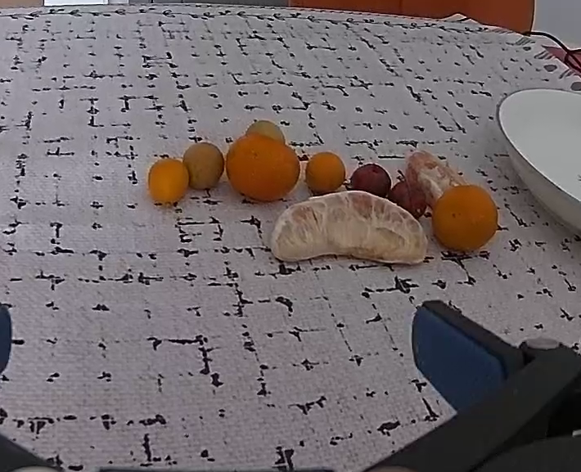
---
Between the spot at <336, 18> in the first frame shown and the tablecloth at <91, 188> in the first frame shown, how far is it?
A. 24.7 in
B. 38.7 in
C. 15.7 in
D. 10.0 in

C. 15.7 in

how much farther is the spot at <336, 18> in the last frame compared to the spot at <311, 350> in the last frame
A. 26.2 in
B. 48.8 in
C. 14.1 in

C. 14.1 in

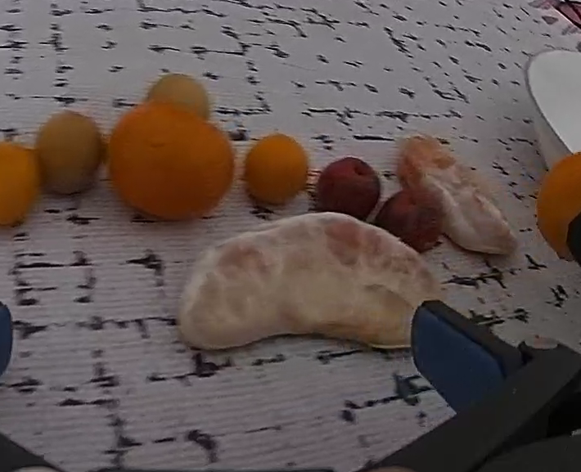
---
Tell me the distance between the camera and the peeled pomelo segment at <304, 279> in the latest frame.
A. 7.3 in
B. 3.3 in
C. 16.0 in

A. 7.3 in

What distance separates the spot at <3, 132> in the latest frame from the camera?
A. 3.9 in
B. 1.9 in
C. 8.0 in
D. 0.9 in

C. 8.0 in

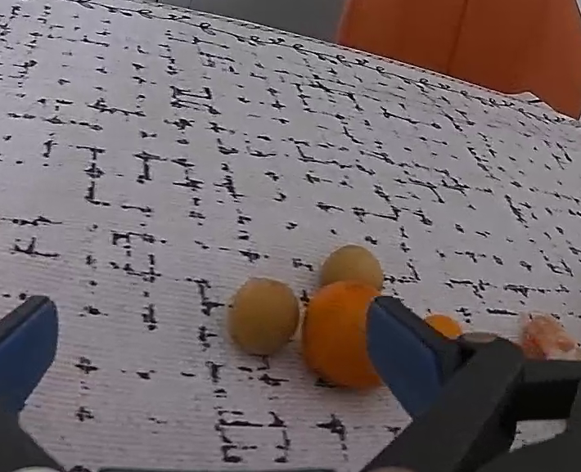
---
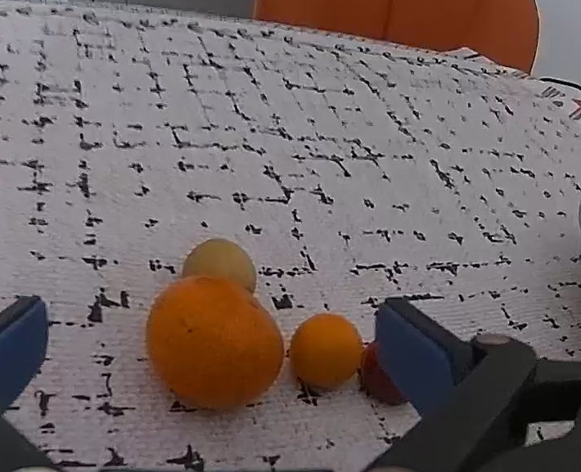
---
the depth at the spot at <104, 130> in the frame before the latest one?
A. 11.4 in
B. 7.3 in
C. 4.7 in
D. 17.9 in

A. 11.4 in

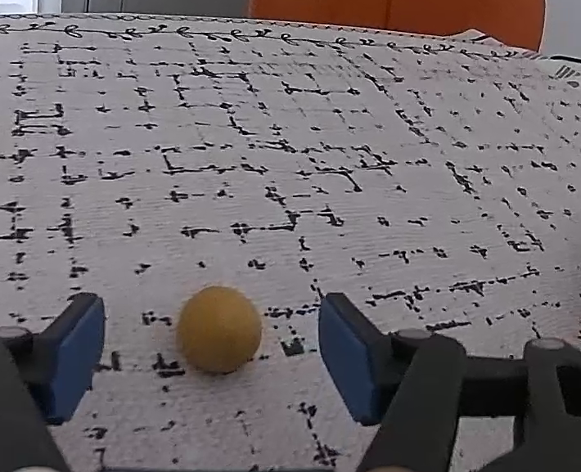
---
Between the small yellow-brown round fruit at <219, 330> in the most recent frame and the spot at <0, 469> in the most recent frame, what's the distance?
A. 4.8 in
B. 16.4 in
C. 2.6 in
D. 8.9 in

A. 4.8 in

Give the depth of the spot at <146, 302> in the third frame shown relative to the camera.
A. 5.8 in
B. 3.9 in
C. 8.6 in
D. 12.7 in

C. 8.6 in

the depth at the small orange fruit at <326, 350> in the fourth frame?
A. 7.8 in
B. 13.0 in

A. 7.8 in

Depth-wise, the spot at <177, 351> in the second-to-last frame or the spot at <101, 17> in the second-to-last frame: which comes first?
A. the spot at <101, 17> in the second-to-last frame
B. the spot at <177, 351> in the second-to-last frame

B. the spot at <177, 351> in the second-to-last frame

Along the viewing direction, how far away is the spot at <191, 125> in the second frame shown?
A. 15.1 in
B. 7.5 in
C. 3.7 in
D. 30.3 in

B. 7.5 in

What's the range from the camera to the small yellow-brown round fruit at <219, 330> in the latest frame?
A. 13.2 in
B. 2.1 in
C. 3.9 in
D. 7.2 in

D. 7.2 in

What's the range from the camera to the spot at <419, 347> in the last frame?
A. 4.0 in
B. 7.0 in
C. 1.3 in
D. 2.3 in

A. 4.0 in

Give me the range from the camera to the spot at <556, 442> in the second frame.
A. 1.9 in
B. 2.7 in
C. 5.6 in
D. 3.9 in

B. 2.7 in

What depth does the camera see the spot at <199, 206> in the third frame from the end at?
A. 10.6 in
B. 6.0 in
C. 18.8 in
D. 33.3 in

A. 10.6 in

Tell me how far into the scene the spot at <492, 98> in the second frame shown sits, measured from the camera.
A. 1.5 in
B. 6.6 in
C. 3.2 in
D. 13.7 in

D. 13.7 in

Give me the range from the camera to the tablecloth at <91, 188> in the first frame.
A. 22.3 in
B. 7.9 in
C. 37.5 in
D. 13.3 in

D. 13.3 in

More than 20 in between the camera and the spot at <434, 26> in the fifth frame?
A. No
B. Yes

B. Yes

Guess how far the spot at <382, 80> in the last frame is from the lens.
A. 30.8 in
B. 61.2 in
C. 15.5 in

C. 15.5 in

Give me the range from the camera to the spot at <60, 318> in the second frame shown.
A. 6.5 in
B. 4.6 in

A. 6.5 in

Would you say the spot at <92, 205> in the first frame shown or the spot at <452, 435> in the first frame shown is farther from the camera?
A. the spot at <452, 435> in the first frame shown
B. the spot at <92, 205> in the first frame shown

B. the spot at <92, 205> in the first frame shown

